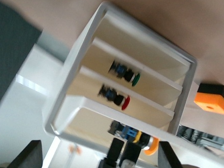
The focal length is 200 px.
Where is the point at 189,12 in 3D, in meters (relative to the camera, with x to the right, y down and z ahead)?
(0.140, -0.129, 0.349)

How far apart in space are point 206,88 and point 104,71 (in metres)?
0.323

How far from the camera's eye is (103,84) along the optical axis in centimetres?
48.8

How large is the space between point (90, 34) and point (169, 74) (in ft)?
0.848

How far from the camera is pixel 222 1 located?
0.295m

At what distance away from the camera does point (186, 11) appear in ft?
1.145

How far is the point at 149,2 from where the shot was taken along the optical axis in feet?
1.215

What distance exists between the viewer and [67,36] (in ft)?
2.408

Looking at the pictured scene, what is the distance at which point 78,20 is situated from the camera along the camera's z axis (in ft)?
1.854

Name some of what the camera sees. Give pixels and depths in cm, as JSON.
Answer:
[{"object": "green-capped button", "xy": [124, 72], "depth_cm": 49.2}, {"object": "cabinet", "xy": [79, 105], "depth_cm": 28.3}]

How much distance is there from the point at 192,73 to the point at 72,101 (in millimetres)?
318

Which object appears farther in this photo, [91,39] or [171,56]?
[171,56]

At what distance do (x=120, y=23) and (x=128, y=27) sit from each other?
0.021 m

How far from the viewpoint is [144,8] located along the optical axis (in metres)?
0.391

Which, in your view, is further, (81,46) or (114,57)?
(114,57)

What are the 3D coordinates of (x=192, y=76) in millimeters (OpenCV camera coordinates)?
(199, -19, 487)

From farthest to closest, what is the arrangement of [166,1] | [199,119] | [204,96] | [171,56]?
1. [199,119]
2. [204,96]
3. [171,56]
4. [166,1]

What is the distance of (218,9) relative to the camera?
1.027 feet
